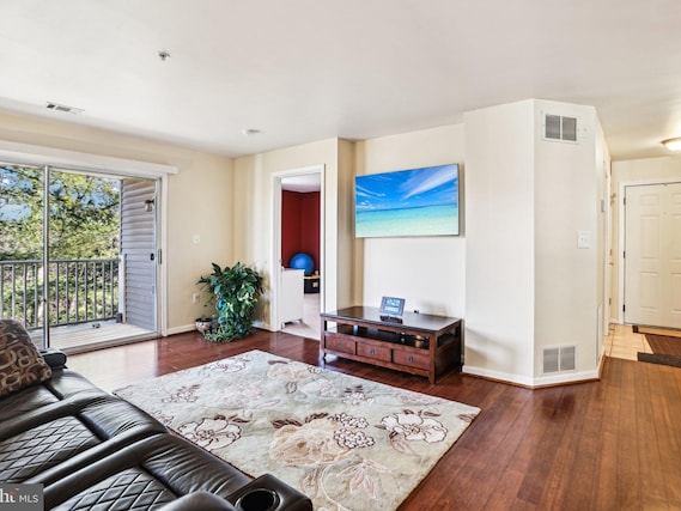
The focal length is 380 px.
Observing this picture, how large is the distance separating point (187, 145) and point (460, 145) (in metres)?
3.30

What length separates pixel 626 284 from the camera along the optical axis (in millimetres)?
5289

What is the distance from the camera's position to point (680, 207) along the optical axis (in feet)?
16.0

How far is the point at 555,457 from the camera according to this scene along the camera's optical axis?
2075mm

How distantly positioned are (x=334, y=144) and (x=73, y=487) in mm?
3859

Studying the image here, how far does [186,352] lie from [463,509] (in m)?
3.30

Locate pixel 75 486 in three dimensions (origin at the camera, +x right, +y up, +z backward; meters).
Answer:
(-0.79, -0.69, -1.14)

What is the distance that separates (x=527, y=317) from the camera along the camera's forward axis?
316cm

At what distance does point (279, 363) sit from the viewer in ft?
12.2

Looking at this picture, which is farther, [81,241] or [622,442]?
[81,241]

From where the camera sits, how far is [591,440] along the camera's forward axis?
225 cm

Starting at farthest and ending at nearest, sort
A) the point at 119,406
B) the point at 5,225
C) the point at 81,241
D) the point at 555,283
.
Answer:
the point at 81,241 → the point at 5,225 → the point at 555,283 → the point at 119,406

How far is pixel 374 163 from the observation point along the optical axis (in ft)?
14.4

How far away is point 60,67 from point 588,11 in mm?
3234

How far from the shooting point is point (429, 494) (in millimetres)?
1772

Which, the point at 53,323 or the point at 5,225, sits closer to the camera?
the point at 5,225

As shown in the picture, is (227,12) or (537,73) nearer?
(227,12)

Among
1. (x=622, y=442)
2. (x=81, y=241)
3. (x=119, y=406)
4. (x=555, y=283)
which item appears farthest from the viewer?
(x=81, y=241)

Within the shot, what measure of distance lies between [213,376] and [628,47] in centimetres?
381

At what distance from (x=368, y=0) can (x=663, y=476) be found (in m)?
2.81

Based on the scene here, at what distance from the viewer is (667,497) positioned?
1.75m

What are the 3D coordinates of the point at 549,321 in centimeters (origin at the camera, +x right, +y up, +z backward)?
(177, -56, -319)

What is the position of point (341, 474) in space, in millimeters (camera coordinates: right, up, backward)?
(6, -1101, -1900)
